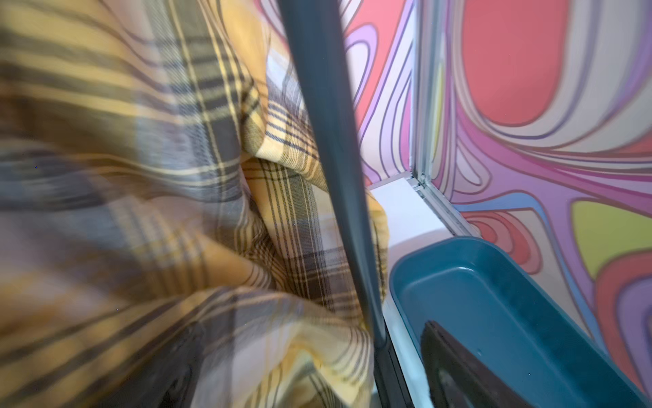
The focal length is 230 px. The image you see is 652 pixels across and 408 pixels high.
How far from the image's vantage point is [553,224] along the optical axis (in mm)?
297

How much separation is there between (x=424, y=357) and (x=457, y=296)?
1.049ft

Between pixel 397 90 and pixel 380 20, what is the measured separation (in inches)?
4.73

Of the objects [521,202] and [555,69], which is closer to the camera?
[555,69]

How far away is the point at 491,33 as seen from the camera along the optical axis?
0.295 meters

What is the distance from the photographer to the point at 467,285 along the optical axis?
0.359 m

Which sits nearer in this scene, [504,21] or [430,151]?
[504,21]

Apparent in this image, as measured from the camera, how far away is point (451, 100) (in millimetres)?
407

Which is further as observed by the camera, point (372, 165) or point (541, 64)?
point (372, 165)

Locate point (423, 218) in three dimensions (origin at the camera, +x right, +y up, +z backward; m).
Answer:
(0.222, -0.027, -0.468)

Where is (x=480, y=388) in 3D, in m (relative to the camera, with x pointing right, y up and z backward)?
(0.047, -0.049, -0.065)

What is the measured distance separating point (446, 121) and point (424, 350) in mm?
454

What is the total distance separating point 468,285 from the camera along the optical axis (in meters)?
0.359

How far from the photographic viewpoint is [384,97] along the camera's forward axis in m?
0.464

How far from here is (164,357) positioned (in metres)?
0.071

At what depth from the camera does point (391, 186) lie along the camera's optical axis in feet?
1.804

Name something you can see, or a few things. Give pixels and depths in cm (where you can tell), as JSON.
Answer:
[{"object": "blue bin", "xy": [493, 300], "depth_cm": 33.8}, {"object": "rack pole", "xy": [328, 141]}]

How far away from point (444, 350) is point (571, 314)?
40.5 centimetres
